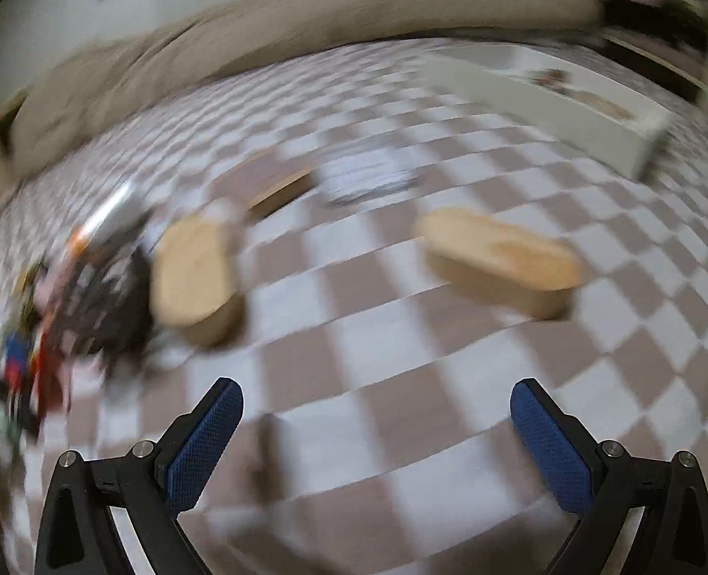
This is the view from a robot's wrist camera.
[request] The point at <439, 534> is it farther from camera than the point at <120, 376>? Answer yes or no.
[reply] No
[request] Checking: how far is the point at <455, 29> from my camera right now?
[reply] 563 millimeters
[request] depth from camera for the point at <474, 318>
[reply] 145 millimeters
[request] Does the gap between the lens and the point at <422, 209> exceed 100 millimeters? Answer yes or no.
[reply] Yes
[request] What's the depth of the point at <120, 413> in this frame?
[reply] 133 millimeters
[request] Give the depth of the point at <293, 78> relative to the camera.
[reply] 459 millimeters
